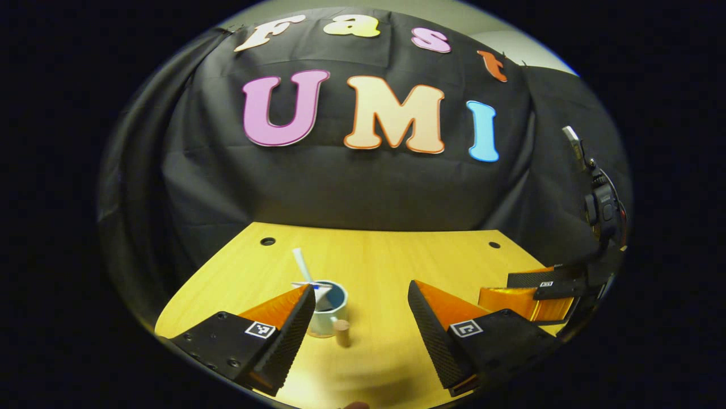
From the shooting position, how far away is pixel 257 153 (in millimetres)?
517

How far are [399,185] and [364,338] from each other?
0.524m

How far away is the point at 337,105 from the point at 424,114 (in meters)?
0.288

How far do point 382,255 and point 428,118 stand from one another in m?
0.529

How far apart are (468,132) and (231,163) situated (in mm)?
875

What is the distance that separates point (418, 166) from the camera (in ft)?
1.925

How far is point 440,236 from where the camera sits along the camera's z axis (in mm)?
662

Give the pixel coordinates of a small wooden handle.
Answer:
(342,333)

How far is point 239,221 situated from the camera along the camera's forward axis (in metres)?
0.609

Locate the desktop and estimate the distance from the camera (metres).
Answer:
[385, 255], 0.526 metres

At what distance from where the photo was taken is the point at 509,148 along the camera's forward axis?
546 mm

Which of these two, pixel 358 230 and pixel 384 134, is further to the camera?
pixel 358 230

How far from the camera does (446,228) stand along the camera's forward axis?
697 millimetres

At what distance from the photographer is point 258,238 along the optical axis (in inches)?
21.47

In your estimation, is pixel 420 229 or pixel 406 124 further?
pixel 420 229

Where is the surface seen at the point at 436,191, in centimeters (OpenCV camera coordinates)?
(27.2, -6.4, 62.3)

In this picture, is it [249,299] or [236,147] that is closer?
[249,299]

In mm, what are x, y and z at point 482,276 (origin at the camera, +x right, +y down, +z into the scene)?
(362, 236, 421)

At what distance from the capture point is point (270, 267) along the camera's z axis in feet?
1.363
